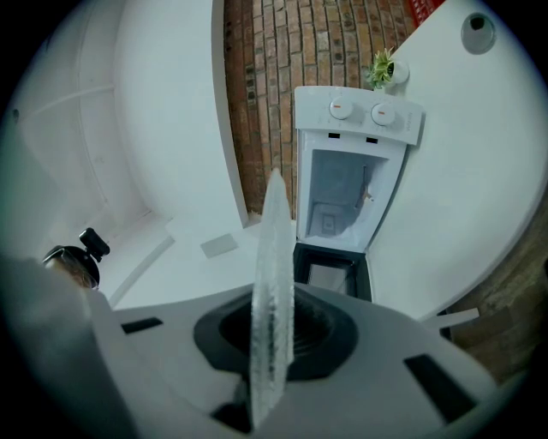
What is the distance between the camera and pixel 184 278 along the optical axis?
0.717 m

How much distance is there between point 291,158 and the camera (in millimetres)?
624

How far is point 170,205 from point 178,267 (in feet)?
1.924

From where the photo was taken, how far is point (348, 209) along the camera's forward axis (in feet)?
1.774

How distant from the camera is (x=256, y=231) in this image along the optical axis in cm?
82.5

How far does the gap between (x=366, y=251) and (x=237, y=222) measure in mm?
725

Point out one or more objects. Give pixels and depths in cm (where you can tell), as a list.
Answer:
- plate (274, 257)
- microwave (355, 147): 22.3 cm

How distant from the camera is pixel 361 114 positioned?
0.161m

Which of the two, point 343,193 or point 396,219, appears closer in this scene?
point 396,219

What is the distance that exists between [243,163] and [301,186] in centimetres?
55.0

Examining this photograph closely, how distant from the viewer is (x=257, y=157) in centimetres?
67.9

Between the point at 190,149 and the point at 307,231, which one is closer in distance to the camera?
the point at 307,231

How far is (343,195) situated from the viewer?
55.6cm

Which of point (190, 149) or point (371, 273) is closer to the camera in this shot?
point (371, 273)

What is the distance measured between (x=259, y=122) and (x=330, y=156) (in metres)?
0.397

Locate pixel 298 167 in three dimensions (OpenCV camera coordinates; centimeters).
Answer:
(5.0, -12.1, 29.1)

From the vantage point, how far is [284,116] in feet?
1.676

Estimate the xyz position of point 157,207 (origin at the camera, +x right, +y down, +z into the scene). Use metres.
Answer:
(-1.336, -0.121, 1.140)
